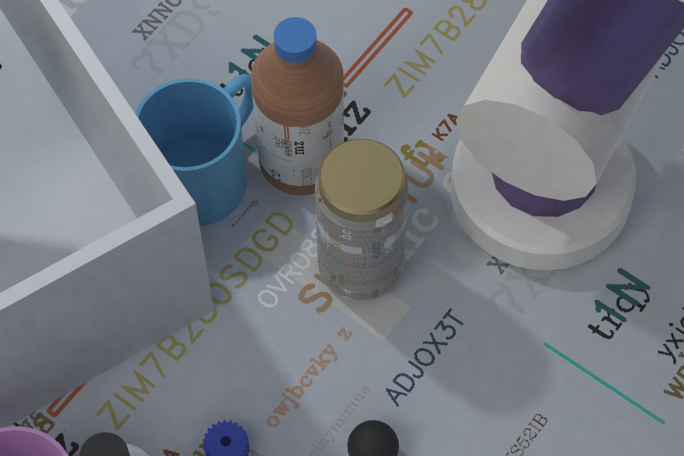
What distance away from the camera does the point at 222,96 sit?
1.285 metres

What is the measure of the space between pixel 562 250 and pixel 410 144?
0.523ft

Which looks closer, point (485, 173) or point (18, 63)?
point (485, 173)

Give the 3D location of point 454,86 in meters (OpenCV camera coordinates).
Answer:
(0.090, -0.114, 1.387)

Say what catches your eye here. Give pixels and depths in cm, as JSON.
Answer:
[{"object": "ball", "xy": [372, 439], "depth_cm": 120.9}, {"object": "bottle", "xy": [296, 106], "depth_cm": 123.1}]

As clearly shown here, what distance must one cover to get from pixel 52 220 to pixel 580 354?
41.6cm

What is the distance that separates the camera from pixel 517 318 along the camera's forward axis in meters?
1.292

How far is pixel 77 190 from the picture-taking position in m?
1.341

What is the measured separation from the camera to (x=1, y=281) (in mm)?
1305

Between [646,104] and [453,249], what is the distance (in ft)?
0.671

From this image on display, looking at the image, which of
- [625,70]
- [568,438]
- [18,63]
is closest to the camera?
[625,70]

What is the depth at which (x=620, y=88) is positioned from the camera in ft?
3.666

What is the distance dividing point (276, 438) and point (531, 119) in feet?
0.994

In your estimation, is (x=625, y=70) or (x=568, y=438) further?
(x=568, y=438)

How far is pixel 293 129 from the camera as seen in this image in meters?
1.252

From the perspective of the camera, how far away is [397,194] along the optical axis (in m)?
1.182

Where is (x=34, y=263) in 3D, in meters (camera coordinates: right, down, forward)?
(-0.234, 0.027, 1.312)

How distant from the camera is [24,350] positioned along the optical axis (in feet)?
3.850
